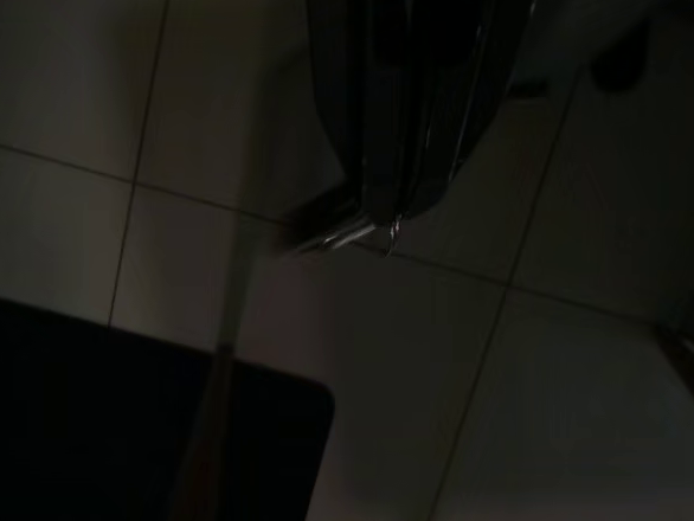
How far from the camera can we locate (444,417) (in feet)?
2.626

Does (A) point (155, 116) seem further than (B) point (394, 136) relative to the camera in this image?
Yes

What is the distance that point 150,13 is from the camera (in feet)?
2.331

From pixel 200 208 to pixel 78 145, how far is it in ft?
0.726

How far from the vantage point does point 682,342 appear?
2.431 feet

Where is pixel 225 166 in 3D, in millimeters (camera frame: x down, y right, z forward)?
(-149, -191, 746)

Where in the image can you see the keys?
(344, 235)

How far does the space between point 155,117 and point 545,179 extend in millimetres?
612

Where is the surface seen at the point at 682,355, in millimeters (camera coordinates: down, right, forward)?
(153, 538, 728)

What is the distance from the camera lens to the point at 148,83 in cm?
73.2

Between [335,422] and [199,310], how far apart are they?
1.002 ft

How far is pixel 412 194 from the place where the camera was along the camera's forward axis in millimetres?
91

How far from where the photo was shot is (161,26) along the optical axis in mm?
712

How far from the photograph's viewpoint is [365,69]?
69mm

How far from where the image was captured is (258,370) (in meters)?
0.798

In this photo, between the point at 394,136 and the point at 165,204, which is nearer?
the point at 394,136
